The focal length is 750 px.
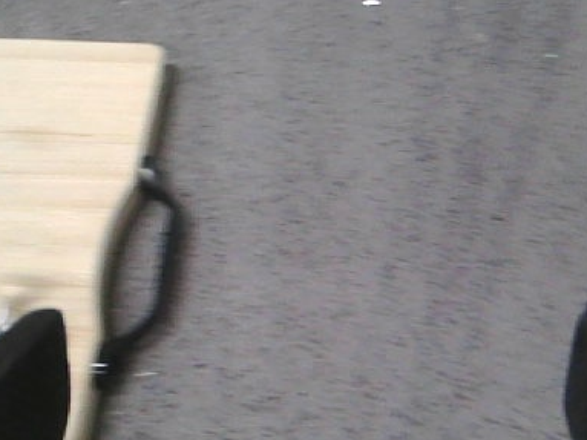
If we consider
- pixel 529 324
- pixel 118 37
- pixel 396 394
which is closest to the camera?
pixel 396 394

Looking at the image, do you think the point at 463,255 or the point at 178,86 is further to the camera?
the point at 178,86

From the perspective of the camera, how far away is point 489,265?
13.02 inches

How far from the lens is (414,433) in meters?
0.28

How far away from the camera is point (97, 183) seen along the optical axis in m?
0.34

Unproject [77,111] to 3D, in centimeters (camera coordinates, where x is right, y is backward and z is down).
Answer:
(-10.5, -36.7, -5.3)

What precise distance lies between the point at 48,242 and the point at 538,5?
32.8cm

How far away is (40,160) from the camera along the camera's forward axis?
34.6cm

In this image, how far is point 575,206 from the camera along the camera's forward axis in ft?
1.16

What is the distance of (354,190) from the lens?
359 mm

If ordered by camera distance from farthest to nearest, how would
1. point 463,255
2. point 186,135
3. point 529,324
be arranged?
point 186,135 > point 463,255 > point 529,324

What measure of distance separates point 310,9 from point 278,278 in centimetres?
20.2

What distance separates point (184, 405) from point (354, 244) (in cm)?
10.1

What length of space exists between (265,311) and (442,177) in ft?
0.38

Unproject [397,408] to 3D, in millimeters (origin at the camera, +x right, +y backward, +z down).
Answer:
(39, -288, 70)

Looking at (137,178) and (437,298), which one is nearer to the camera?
(437,298)

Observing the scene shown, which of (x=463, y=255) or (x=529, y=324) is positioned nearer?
(x=529, y=324)

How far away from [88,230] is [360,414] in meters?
0.13

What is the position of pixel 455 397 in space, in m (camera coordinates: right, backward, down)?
(0.062, -0.291, 0.067)

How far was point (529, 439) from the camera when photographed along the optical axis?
281mm

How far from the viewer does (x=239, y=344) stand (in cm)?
30.6

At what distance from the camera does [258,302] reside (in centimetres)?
31.8

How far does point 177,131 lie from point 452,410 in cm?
19.3
